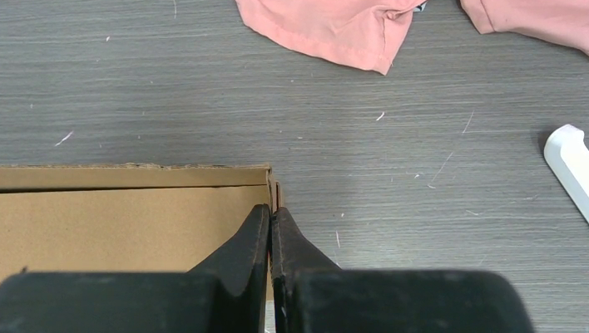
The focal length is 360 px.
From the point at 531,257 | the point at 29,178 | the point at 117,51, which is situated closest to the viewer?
the point at 29,178

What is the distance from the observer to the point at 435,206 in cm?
37.2

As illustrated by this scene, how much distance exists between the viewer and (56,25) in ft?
1.310

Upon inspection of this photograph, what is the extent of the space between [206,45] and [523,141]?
35.5cm

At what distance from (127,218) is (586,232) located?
0.424 meters

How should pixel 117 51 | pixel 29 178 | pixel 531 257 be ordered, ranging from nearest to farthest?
pixel 29 178 < pixel 531 257 < pixel 117 51

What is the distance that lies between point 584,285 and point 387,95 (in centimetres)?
26.8

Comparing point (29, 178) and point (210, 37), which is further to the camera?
point (210, 37)

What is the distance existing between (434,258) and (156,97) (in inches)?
13.22

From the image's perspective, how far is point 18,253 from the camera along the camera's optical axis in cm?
18.4

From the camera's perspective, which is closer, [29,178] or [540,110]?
[29,178]

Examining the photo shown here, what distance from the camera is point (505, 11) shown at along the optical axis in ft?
1.269

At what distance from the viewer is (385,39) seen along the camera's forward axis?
1.240 feet

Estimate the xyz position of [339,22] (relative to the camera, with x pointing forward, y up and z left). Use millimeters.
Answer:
(380, 151, -46)

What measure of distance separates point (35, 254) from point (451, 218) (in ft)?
1.152

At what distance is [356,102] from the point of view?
390 millimetres

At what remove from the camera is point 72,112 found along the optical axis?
0.382 metres

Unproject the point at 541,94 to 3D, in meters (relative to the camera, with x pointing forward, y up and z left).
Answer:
(0.394, 0.077, -0.263)

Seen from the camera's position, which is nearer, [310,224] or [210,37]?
[310,224]

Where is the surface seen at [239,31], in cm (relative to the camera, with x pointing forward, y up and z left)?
(40.1, 15.1, 6.2)

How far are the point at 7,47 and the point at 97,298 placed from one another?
50.1cm

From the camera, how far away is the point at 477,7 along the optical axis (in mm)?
392

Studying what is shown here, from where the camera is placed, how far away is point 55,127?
0.379 metres
